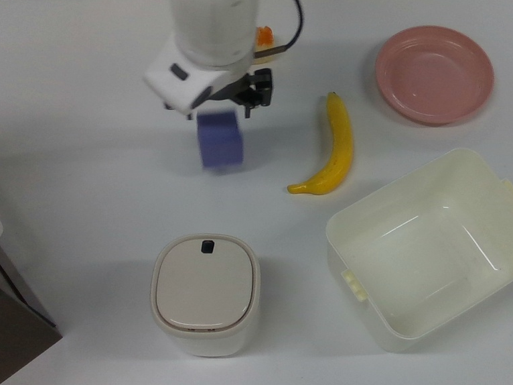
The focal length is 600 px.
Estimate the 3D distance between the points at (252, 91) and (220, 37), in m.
0.237
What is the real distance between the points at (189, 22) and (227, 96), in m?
0.169
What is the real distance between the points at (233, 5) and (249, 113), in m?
0.315
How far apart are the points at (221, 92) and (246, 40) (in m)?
0.107
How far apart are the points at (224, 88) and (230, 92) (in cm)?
1.4
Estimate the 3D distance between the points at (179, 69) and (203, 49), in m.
0.046
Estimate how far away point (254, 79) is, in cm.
76.0
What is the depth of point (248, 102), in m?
0.802
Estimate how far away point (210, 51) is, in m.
0.608
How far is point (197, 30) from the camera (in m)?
0.566
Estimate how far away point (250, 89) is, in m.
0.808
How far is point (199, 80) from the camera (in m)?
0.637
